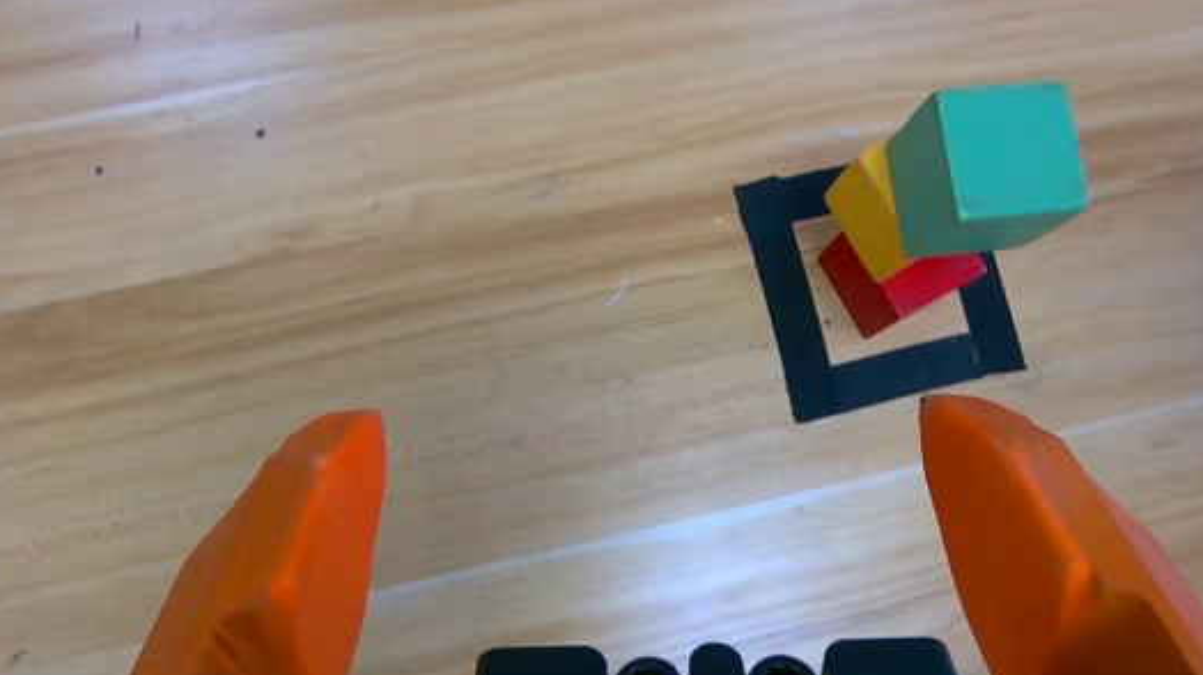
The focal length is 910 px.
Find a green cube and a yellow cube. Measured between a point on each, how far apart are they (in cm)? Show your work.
Green cube: at (986, 159), depth ≈ 26.1 cm
Yellow cube: at (864, 205), depth ≈ 31.3 cm
Gap in the image plane ≈ 2.0 cm
Depth gap = 31.3 - 26.1 = 5.2 cm
Straight-line distance = √(gap in the image plane² + depth gap²) = √(2.0² + 5.2²) = 5.6 cm
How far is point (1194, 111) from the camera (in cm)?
39.8
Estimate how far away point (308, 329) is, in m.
0.36
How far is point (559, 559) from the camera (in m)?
0.35
